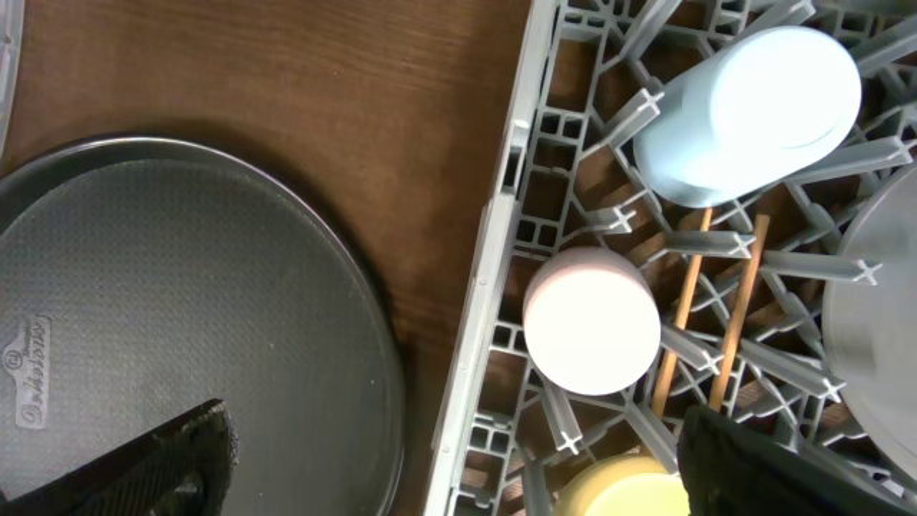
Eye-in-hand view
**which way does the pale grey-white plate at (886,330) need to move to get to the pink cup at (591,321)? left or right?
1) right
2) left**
2

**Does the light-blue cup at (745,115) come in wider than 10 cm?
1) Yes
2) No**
2

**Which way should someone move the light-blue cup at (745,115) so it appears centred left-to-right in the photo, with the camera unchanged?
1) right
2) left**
2

